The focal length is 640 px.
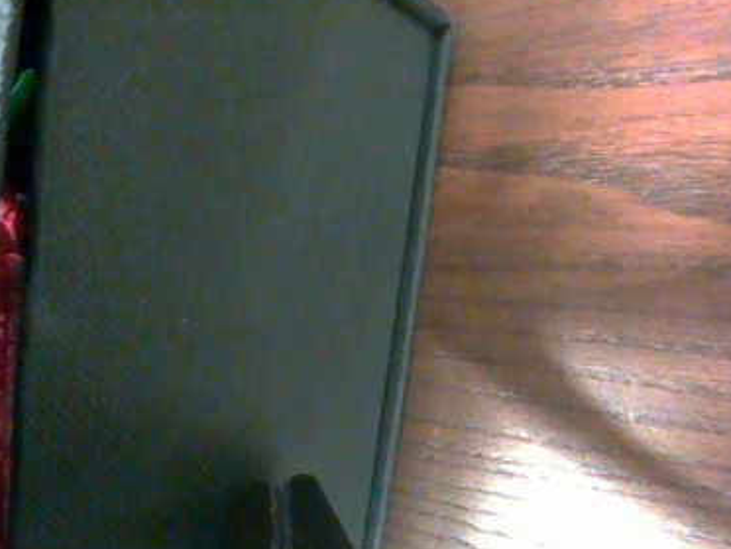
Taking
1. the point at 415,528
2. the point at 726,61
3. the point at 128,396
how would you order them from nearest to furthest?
the point at 128,396, the point at 726,61, the point at 415,528

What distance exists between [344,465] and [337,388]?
0.016m

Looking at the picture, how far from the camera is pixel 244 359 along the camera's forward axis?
8.7 cm

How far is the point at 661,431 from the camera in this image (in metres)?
0.105

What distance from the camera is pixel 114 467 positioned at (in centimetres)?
7.1

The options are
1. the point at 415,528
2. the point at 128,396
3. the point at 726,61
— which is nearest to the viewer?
the point at 128,396

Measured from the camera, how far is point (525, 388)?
115 mm

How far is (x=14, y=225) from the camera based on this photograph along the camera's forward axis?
0.196 ft

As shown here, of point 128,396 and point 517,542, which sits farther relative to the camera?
point 517,542

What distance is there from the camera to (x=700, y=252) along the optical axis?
102 mm

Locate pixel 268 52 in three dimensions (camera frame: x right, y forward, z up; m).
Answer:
(-0.013, 0.083, 0.029)

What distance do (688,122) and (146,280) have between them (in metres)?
0.083

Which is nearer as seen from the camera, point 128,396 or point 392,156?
point 128,396

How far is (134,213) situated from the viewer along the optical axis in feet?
0.226

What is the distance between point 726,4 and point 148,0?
83 millimetres

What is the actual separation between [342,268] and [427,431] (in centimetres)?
4.0

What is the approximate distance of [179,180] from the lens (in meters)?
0.073

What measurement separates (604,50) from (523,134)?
1.7 cm

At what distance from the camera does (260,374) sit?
9.0cm

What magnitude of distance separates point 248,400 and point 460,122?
65 mm

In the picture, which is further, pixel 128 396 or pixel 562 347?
pixel 562 347

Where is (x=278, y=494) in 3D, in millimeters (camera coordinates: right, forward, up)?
(-12, 88, -31)

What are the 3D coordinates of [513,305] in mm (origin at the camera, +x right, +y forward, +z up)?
(25, 116, -6)
